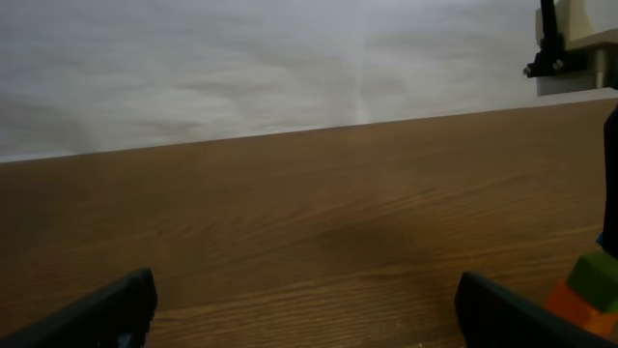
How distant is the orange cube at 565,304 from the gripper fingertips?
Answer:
24.2 cm
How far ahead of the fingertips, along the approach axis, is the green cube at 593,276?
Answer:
9.9 cm
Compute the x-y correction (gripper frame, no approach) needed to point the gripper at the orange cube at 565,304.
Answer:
18.8 cm to the right, then 11.3 cm down
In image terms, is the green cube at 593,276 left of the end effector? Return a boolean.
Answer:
false
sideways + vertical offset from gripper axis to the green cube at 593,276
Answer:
19.1 cm to the right, then 8.1 cm down
